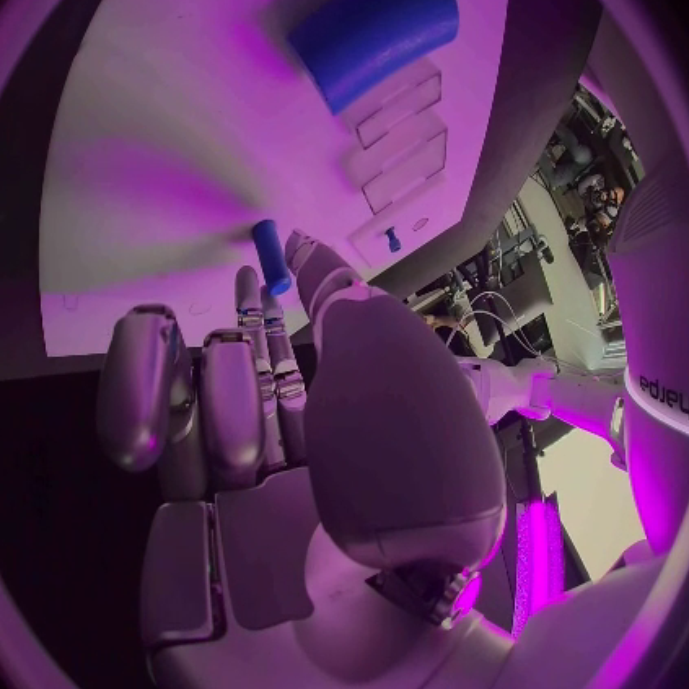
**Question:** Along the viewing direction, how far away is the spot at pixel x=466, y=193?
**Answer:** 24.4 cm

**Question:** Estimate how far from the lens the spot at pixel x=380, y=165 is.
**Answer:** 12.2 cm

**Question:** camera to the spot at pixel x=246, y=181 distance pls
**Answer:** 10.7 cm

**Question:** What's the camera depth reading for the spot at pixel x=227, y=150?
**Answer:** 8.4 cm

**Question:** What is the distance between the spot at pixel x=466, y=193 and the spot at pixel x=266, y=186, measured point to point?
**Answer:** 26.3 cm

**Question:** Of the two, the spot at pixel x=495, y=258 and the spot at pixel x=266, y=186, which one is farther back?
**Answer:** the spot at pixel x=495, y=258

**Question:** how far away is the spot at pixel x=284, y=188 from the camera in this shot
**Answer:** 12.6 cm

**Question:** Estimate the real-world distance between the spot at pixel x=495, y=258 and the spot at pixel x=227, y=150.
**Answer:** 167.8 cm

